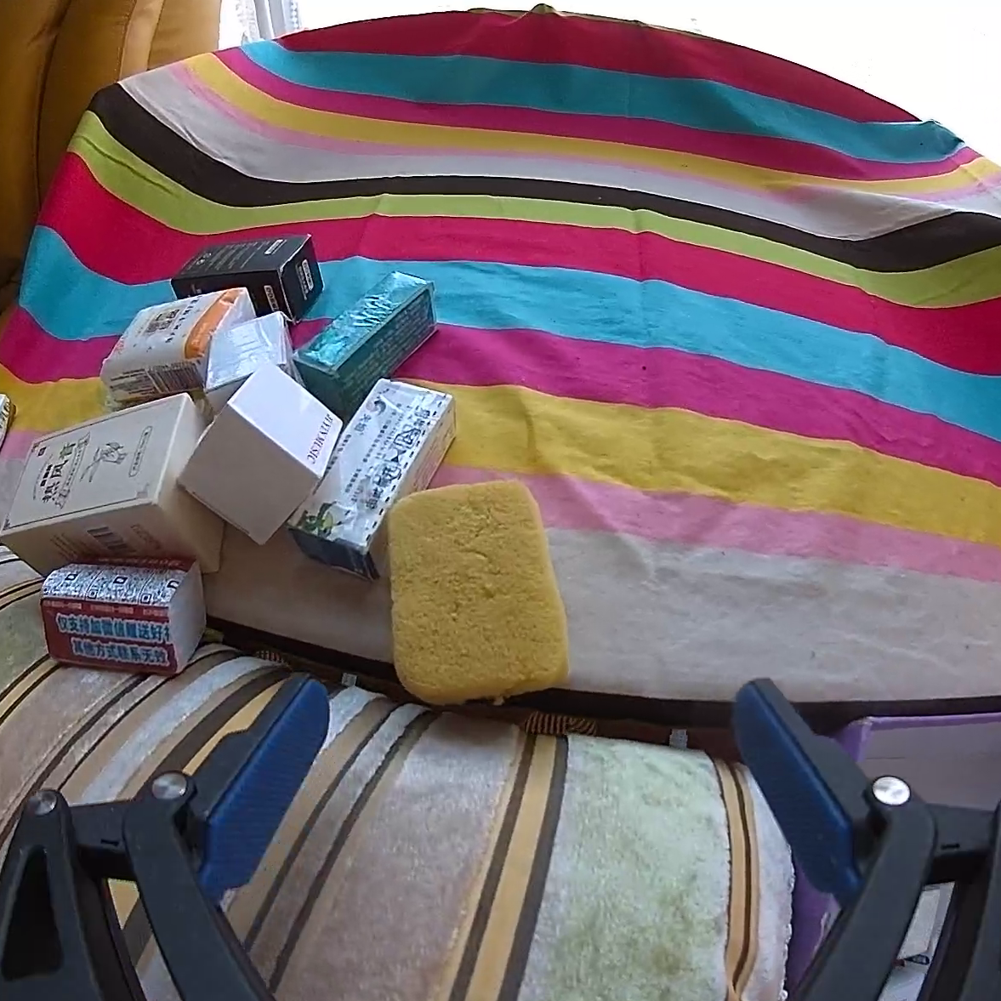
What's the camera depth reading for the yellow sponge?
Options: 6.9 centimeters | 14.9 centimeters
14.9 centimeters
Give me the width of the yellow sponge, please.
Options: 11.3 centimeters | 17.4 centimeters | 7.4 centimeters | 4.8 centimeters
4.8 centimeters
